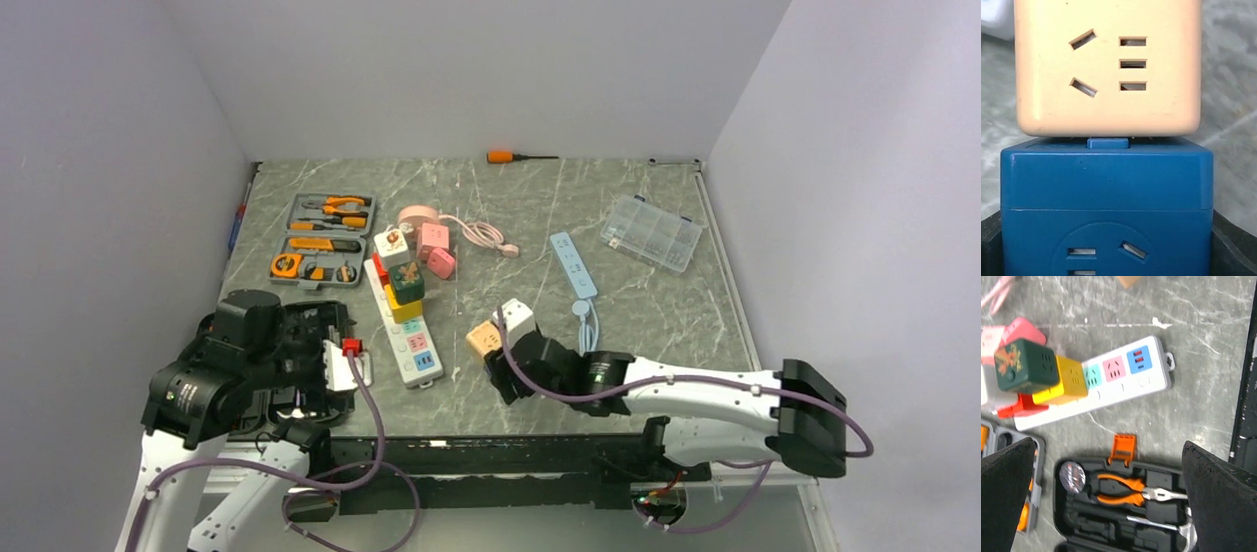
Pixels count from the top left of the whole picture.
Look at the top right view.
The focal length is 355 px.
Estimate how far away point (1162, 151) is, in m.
0.10
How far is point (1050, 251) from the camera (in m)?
0.10
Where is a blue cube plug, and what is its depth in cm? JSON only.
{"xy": [1107, 247], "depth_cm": 9.8}
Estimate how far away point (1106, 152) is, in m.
0.10
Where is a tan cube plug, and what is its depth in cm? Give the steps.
Location: (1107, 51)
Endpoints: (1015, 49), (1201, 49)
Size in pixels = 1201 − 1015 = 186 px
True size ≈ 5.4 cm
Depth = focal length × true size / size in pixels = 355 × 5.4 / 186 = 10.3 cm
